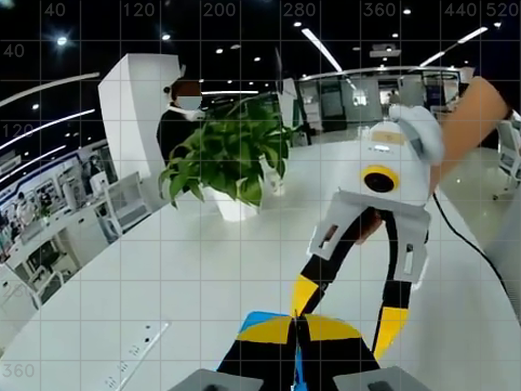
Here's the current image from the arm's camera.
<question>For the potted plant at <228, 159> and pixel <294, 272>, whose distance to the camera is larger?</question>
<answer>potted plant at <228, 159></answer>
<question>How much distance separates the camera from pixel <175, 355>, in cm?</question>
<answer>27.7</answer>
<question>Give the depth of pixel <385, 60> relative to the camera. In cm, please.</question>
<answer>447.8</answer>
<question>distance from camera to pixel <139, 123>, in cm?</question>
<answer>274.2</answer>
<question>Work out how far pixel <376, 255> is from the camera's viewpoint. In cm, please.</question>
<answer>38.0</answer>
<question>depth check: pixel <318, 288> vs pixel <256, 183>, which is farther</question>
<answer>pixel <256, 183></answer>
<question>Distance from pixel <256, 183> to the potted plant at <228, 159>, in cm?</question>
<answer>9.5</answer>
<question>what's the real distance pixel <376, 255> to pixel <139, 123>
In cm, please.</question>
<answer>323.7</answer>
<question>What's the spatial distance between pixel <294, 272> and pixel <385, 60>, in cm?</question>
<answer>622.9</answer>
